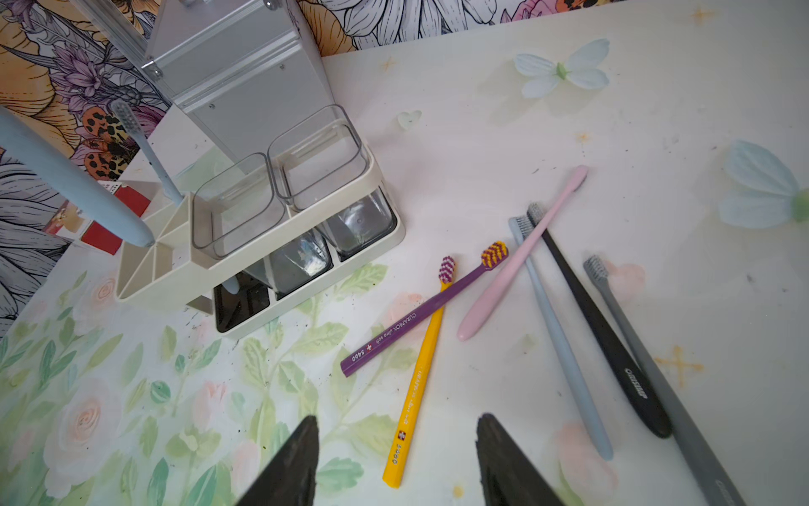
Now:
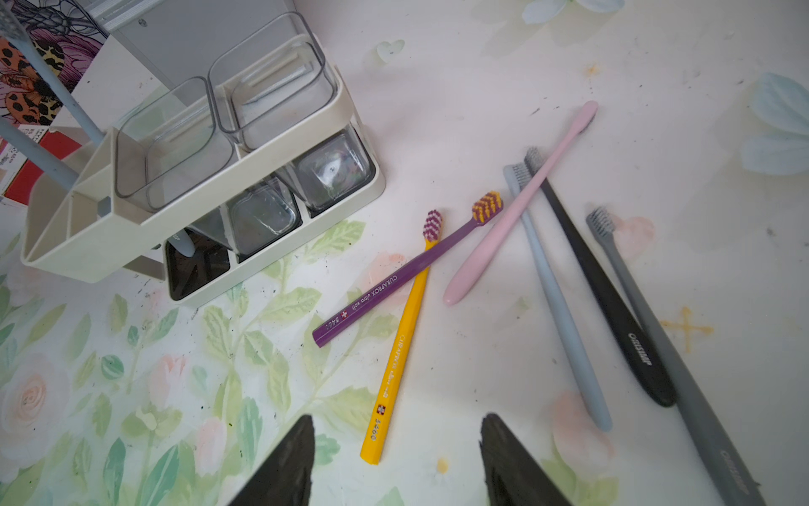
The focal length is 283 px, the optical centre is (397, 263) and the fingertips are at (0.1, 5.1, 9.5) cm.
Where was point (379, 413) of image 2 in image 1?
[400, 438]
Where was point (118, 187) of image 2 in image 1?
[194, 240]
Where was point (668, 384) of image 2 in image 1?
[664, 417]
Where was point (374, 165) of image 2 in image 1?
[395, 217]
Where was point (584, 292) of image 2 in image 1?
[584, 330]
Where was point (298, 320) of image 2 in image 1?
[327, 352]
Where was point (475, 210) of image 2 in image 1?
[484, 257]
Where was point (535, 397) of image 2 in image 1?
[542, 426]
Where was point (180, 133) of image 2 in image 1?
[239, 193]
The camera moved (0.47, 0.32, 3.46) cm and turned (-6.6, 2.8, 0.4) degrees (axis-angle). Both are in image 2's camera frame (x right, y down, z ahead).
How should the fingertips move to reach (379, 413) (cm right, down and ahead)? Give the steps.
Match in image 1: (400, 438)
Lens distortion: small, but non-square pixels can throw off triangulation
Estimated depth ≈ 19.7 cm
Right of the camera ≈ -1.2 cm
Down from the camera ≈ 9.6 cm
From the fingertips = (right, down, depth) - fingertips = (-1.2, 9.6, 19.7) - (0.1, 5.1, 9.5) = (-1.3, 4.5, 10.2) cm
Between the fingers? no
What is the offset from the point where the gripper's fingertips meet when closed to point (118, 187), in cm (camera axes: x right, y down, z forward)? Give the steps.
Match in image 1: (194, 240)
Lens distortion: small
Corrected for the turn = (194, 240) rotated by (6.6, -2.8, -0.4) degrees = (168, 207)
Shift in x = 168 - 118 = 50 px
Pixels from centre = 168 - 397 = -229 px
Depth = (focal length · move right - pixels from centre · move ahead) / shift = (283 · 0.47 - (-229) · 3.46) / 50 = (133.01 - (-792.34)) / 50 = 925.35 / 50 = 18.5 cm
Right of the camera ≈ -18.3 cm
Down from the camera ≈ -4.7 cm
From the fingertips = (right, down, depth) - fingertips = (-18.3, -4.7, 18.5) - (0.1, 5.1, 9.5) = (-18.4, -9.8, 9.0) cm
Between the fingers? no
